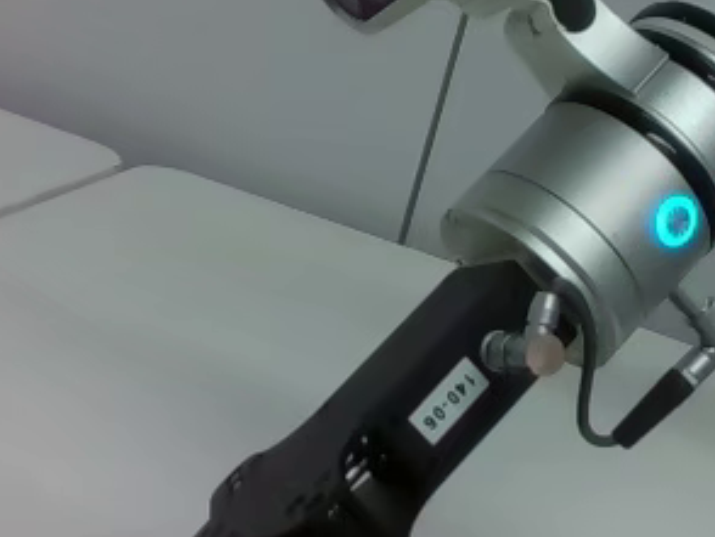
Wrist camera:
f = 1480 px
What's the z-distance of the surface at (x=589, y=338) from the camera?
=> 0.379 m.
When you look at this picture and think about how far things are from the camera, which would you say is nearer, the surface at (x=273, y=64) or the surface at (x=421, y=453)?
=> The surface at (x=421, y=453).
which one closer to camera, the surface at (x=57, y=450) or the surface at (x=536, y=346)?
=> The surface at (x=536, y=346).
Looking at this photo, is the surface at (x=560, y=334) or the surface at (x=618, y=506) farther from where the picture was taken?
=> The surface at (x=618, y=506).
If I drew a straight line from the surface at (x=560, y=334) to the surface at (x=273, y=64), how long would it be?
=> 0.539 m.
